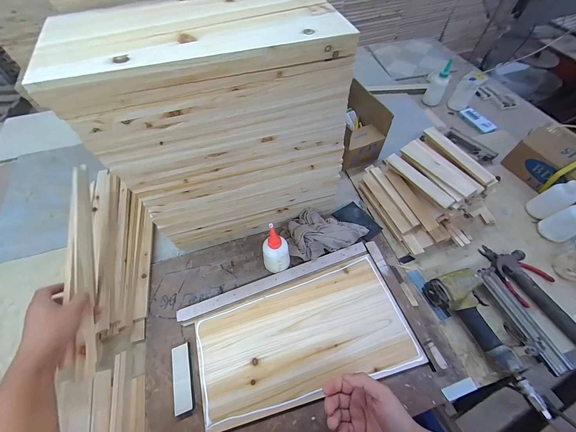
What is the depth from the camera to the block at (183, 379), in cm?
46.5
